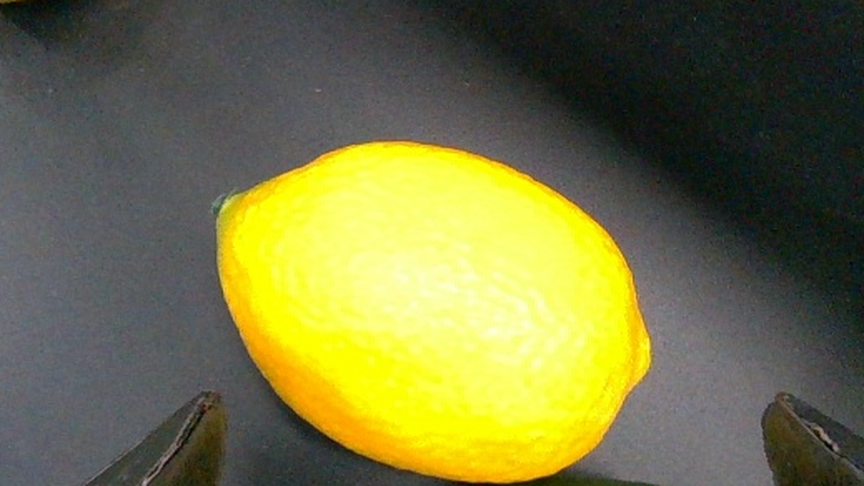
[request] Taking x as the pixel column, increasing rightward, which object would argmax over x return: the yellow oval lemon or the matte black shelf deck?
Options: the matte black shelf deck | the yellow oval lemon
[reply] the yellow oval lemon
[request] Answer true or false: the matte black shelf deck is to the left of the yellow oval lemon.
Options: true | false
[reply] true
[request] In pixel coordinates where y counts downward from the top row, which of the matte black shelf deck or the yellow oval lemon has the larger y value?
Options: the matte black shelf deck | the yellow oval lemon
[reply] the yellow oval lemon
